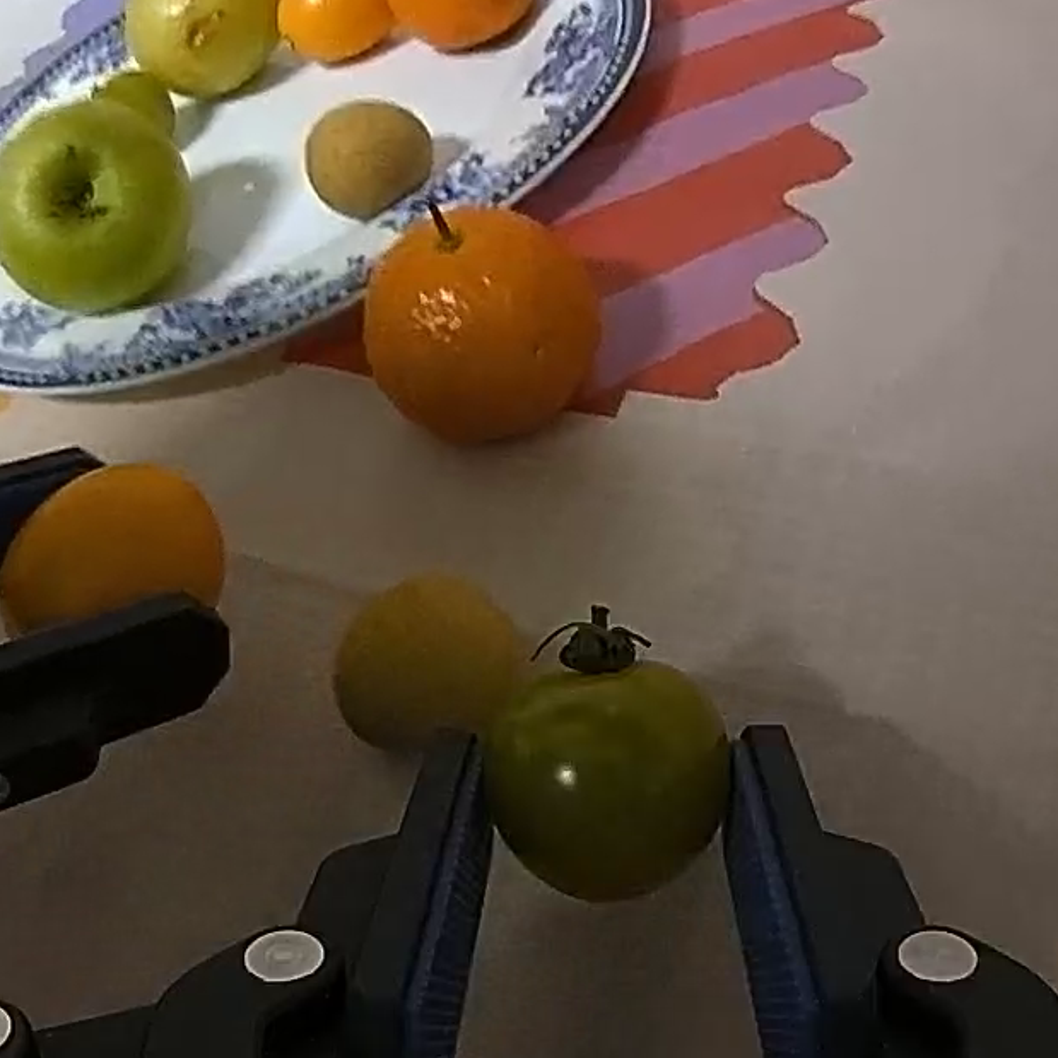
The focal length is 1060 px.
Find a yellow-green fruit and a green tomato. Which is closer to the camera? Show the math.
Yellow-green fruit: at (424, 658), depth ~ 13.8 cm
Green tomato: at (605, 759), depth ~ 10.6 cm
Depths: 10.6 < 13.8
Answer: green tomato
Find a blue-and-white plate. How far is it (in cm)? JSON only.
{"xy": [272, 265], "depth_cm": 22.6}
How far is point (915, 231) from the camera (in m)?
0.201
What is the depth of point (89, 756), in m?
0.111
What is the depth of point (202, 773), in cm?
15.5
